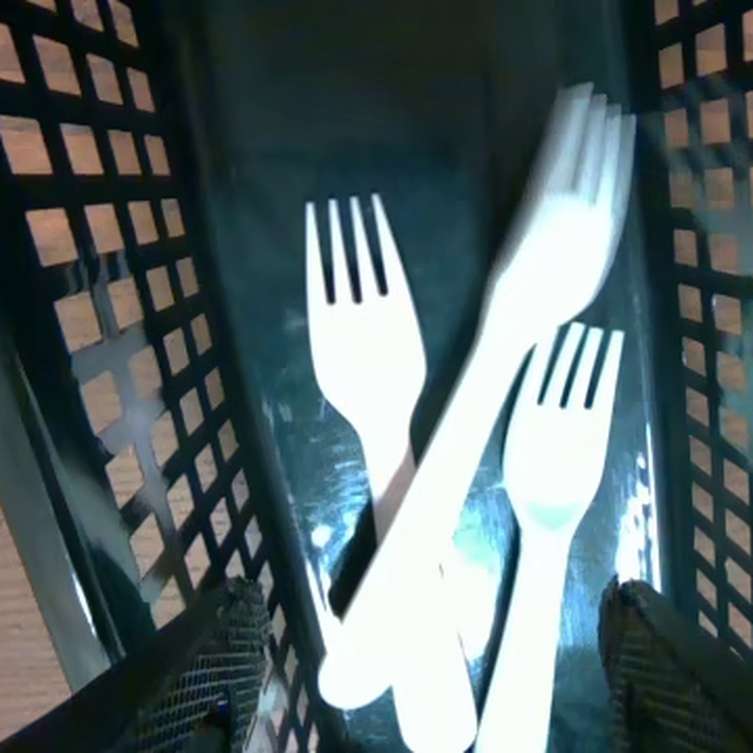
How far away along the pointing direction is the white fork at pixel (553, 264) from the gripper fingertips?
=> about 0.077 meters
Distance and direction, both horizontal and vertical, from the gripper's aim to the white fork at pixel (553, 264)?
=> 0.029 meters right / 0.028 meters up
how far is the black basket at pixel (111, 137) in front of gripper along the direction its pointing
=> about 0.051 meters
